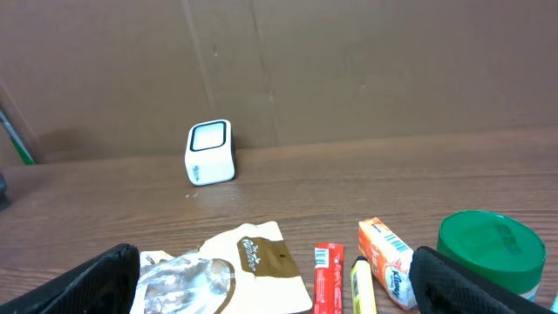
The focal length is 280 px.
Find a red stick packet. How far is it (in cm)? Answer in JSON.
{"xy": [328, 251], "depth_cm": 32.9}
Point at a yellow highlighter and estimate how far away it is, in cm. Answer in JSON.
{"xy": [361, 273], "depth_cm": 27.7}
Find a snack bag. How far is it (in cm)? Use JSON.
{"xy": [384, 249], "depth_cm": 26.5}
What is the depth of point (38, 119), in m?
0.800
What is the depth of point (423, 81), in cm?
53.0
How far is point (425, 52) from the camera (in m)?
0.507
